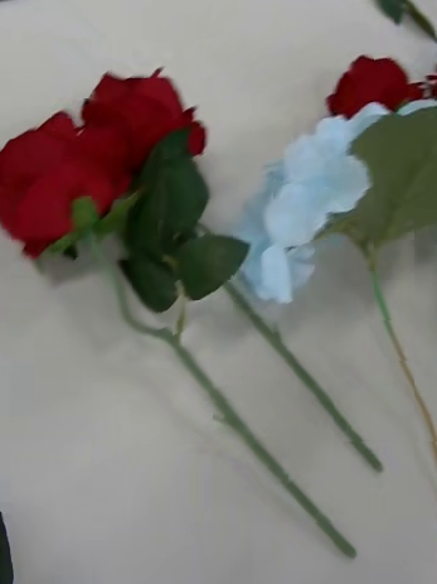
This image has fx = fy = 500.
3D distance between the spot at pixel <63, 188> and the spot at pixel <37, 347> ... 94mm
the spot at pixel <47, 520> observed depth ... 253mm
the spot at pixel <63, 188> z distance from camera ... 265mm
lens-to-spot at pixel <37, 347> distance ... 289mm
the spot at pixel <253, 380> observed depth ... 323mm
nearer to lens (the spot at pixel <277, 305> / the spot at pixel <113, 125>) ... the spot at pixel <113, 125>
